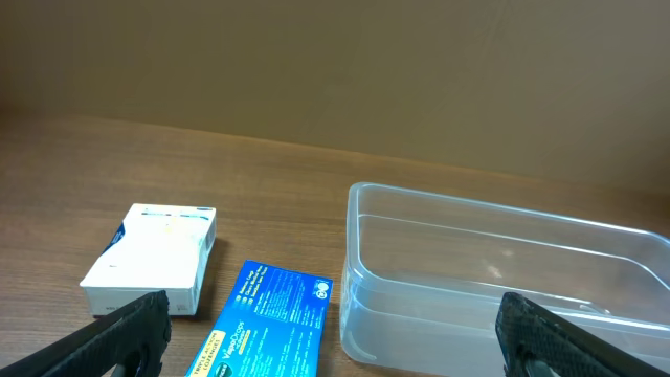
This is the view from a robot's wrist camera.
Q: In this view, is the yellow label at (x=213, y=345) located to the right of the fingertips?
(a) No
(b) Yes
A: (a)
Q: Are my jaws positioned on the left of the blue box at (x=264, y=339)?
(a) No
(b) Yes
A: (a)
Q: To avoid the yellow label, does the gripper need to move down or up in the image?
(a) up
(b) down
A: (a)
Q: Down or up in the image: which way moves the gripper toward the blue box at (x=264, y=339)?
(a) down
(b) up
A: (a)
